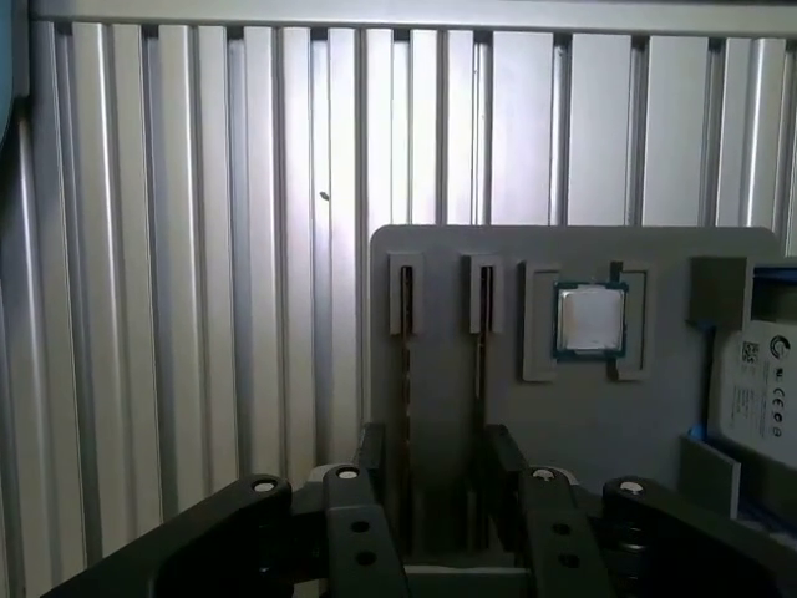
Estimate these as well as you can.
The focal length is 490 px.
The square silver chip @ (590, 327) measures 1.3 in across.
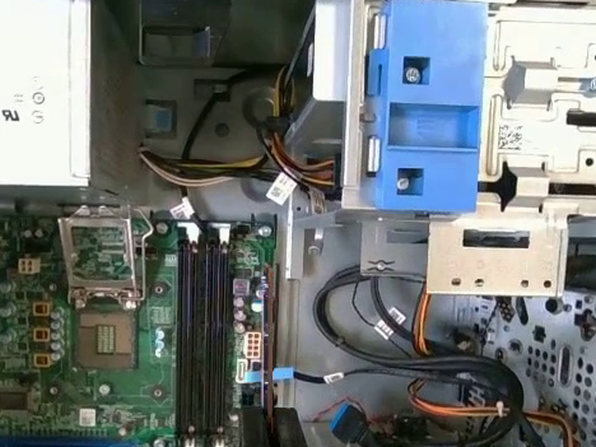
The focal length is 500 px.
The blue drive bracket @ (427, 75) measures 1.7 in across.
